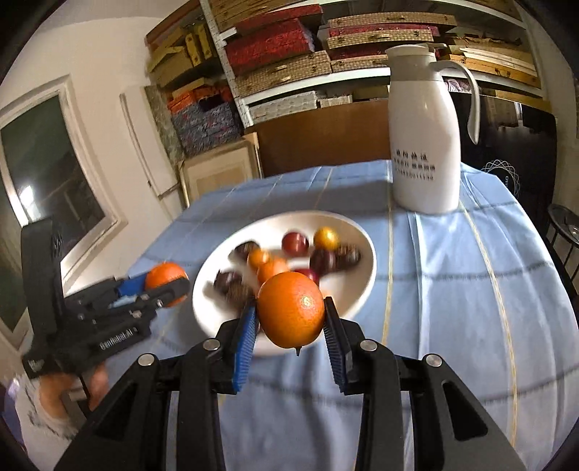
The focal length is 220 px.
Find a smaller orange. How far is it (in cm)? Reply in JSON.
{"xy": [276, 265], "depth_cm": 28.3}
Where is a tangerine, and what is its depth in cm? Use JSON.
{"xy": [290, 301], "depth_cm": 10.3}
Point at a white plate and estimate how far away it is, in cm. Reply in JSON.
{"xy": [350, 287], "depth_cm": 26.5}
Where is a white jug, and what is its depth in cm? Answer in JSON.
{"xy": [423, 121], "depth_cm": 26.2}
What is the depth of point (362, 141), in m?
1.014
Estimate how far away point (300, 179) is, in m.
0.604
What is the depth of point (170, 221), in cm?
143.9
